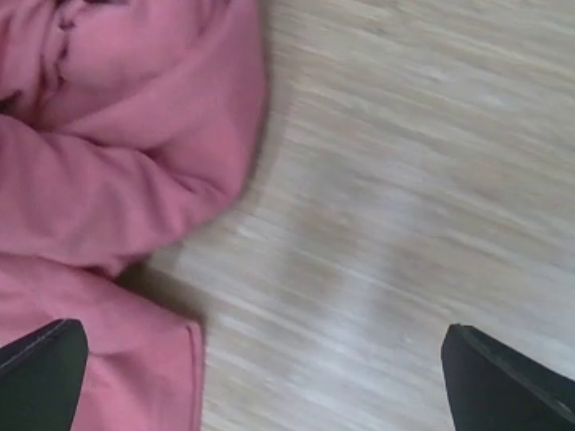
Report the point-to-point distance between the point at column 521, row 264 and the point at column 240, row 26. Answer in centimetres. Roughly is fine. Use a full sentence.
Answer:
Going straight from the point at column 521, row 264 to the point at column 240, row 26 covers 16 cm.
Report the point-to-point distance between the point at column 130, row 166 and the point at column 198, row 375. Answer in centimetres. Roughly is fine. Use a full sentence.
Answer:
Going straight from the point at column 130, row 166 to the point at column 198, row 375 covers 11 cm.
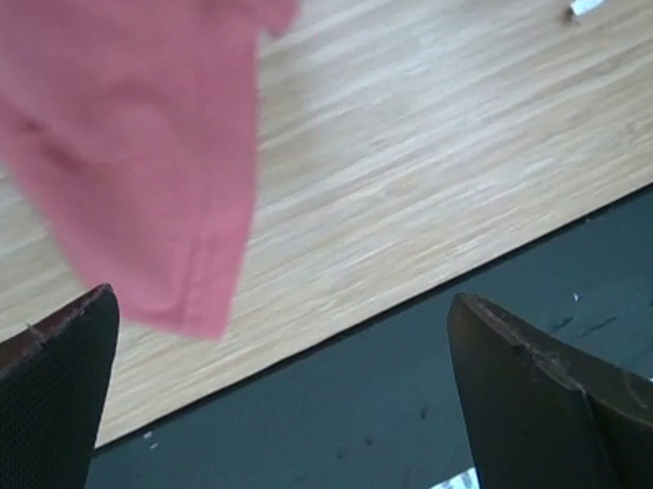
Report the point-to-point distance between the point at column 454, row 285 and the point at column 45, row 179. Answer in centimetres. Roughly is fine. Use a full sentence.
Answer:
Going straight from the point at column 454, row 285 to the point at column 45, row 179 covers 19 cm.
Report the point-to-point distance between the point at column 591, row 33 and the point at column 216, row 311. Answer in centimetres. Roughly is fine. Use a full sentence.
Answer:
Going straight from the point at column 591, row 33 to the point at column 216, row 311 covers 20 cm.
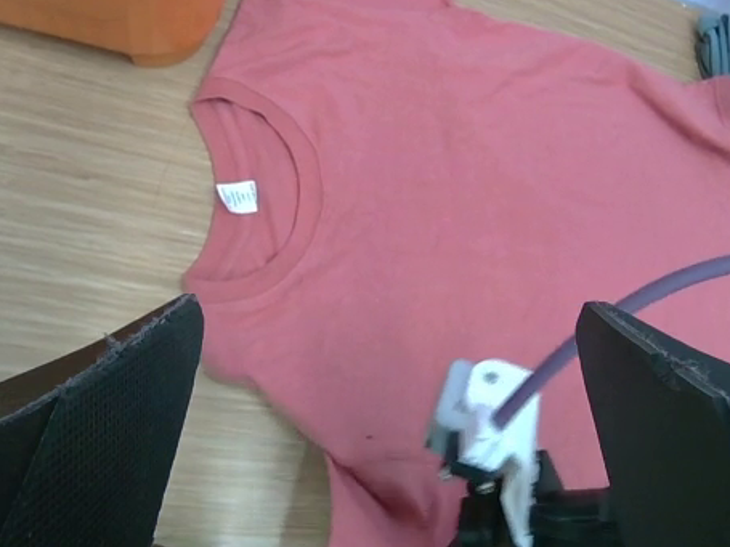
Report the point-to-point distance between the point at column 557, row 336 and the point at column 360, row 103. Answer in centimetres. Roughly is fine. Use a full sentence.
Answer:
Going straight from the point at column 557, row 336 to the point at column 360, row 103 covers 28 cm.
Report the point-to-point distance between the point at column 719, row 531 and the point at column 219, row 198. Answer in centimetres. Roughly is fine. Use a full sentence.
Answer:
Going straight from the point at column 719, row 531 to the point at column 219, row 198 covers 45 cm.
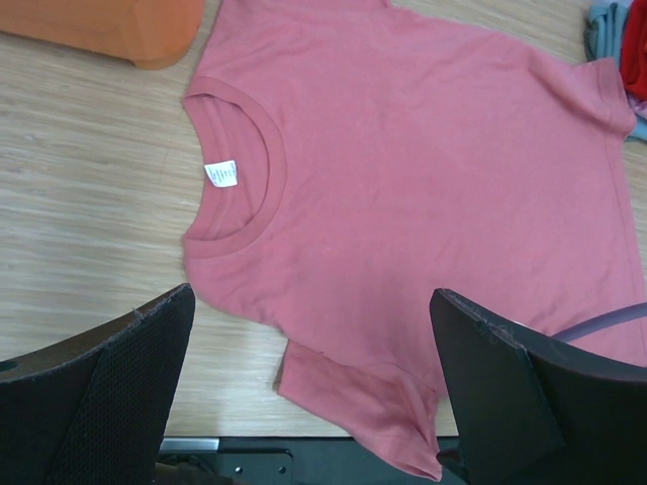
Report the point-to-point distance between the point at column 456, row 41 and the point at column 316, row 210. Answer in centimetres. Roughly is fine. Use a full sentence.
Answer:
Going straight from the point at column 456, row 41 to the point at column 316, row 210 covers 34 cm.
Report the point-to-point distance between the point at column 58, row 99 and the point at column 120, row 174. Answer in centimetres. Roughly is fine. Use a full sentence.
Answer:
Going straight from the point at column 58, row 99 to the point at column 120, row 174 covers 9 cm.
